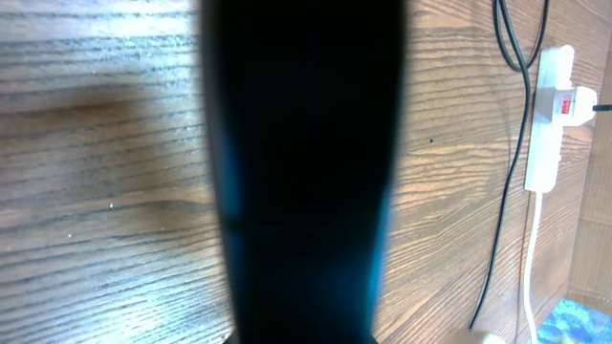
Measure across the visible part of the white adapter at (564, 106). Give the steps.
Actual size ≈ 19.4 cm
Edges: (555, 183), (572, 48)
Size in pixels = √((572 − 555)² + (183 − 48)²) = 136 px
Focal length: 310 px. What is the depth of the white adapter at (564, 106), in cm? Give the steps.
Distance from the camera = focal length × actual size ÷ size in pixels = 310 × 19.4 ÷ 136 = 44.2 cm
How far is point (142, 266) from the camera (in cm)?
15.5
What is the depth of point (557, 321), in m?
0.782
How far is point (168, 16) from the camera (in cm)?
14.2
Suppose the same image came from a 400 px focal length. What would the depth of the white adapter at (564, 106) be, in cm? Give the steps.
Distance from the camera = focal length × actual size ÷ size in pixels = 400 × 19.4 ÷ 136 = 57.1 cm
